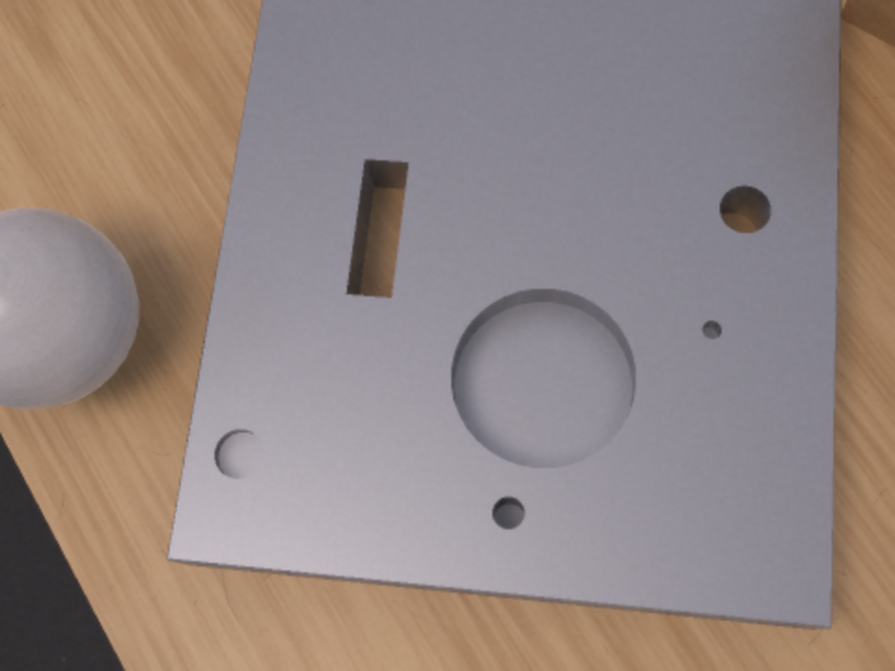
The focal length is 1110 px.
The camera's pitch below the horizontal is 74 degrees.
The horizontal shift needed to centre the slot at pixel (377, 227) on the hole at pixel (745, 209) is 0.105 m.
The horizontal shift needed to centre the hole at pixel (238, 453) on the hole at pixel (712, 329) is 0.135 m.
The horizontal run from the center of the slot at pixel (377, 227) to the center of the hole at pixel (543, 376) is 0.065 m.
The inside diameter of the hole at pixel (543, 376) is 0.051 m.
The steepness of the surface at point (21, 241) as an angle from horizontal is 26 degrees.
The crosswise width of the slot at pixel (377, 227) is 0.013 m.
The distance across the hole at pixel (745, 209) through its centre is 0.015 m.
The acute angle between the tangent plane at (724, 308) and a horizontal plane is 0 degrees.
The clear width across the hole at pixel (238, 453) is 0.014 m.
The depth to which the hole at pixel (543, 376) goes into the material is 0.013 m.
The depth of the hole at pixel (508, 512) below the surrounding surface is 0.016 m.
